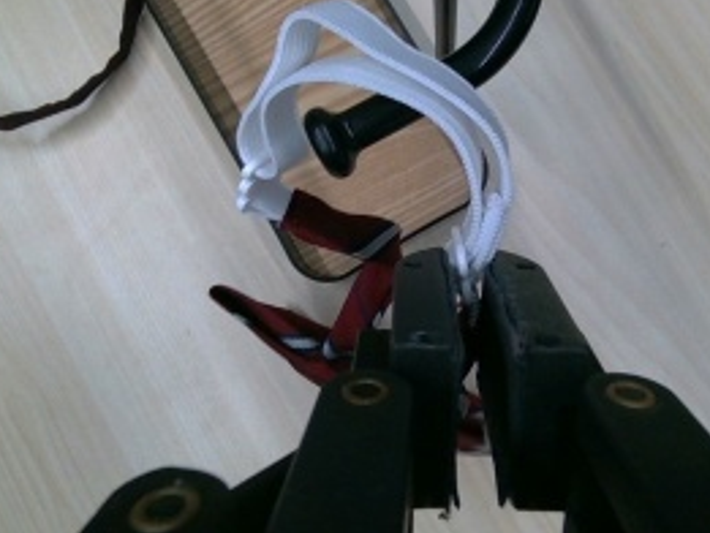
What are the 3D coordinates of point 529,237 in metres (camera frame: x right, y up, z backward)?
(0.087, 0.014, -0.288)

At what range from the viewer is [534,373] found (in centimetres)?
7.2

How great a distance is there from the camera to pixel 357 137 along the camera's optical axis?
86 millimetres

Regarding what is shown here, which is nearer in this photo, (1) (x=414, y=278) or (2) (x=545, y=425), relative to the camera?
(2) (x=545, y=425)

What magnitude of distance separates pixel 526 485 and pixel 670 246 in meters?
0.25

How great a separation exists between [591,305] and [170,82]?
0.787 ft

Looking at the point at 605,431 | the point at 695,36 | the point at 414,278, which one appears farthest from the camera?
the point at 695,36

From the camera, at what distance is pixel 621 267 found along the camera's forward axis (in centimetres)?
28.4

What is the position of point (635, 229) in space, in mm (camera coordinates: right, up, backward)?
(140, 18, -284)

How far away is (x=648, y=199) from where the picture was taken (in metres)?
0.28

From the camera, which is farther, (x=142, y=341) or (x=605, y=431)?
(x=142, y=341)

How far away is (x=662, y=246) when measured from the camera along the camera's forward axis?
282 mm

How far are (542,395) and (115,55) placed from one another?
0.29 m

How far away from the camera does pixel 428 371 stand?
7.5 cm

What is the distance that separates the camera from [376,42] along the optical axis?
3.53 inches

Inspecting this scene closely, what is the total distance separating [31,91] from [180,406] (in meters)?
0.18

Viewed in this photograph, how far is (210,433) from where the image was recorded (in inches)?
11.72

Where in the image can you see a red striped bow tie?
(306, 335)
